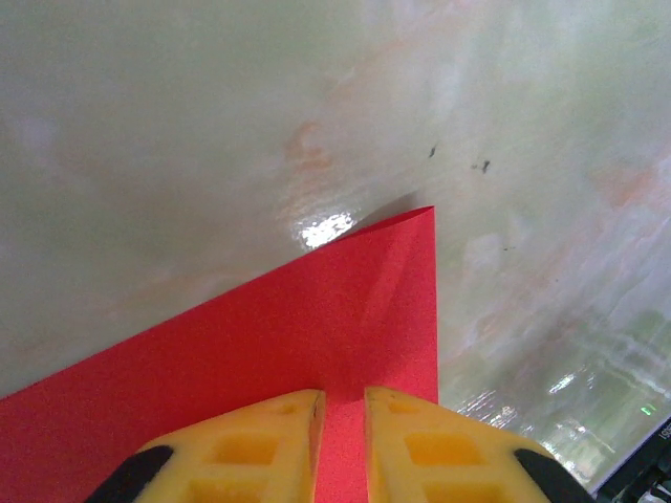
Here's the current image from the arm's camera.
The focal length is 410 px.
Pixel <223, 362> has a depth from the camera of 2.9 inches.
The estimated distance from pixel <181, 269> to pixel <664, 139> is 5.8 inches.
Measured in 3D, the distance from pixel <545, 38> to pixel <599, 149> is 1.7 inches.
